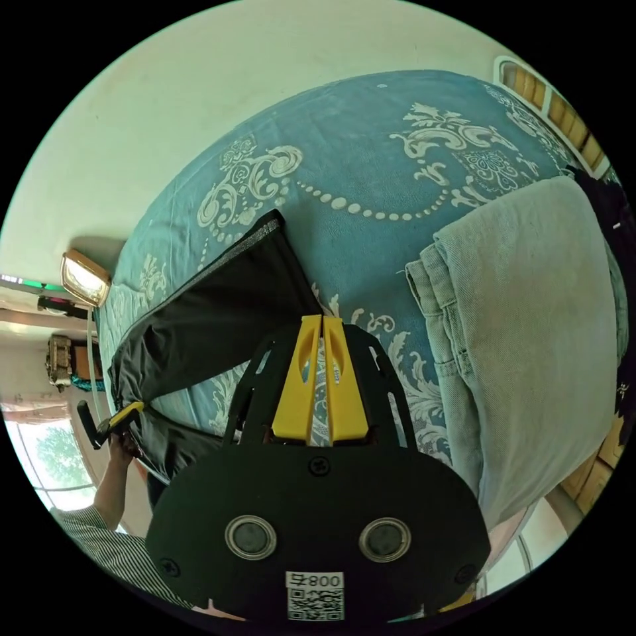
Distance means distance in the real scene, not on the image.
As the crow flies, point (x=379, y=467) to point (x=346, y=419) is 2.3 centimeters.
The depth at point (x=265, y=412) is 6.7 centimeters.
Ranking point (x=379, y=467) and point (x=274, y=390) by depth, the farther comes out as point (x=274, y=390).
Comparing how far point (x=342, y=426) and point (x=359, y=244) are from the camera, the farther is point (x=359, y=244).
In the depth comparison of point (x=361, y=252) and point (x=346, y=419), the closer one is point (x=346, y=419).
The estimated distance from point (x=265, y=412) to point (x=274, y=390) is 1.1 centimeters.
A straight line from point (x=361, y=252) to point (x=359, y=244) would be 0.8 centimeters long.
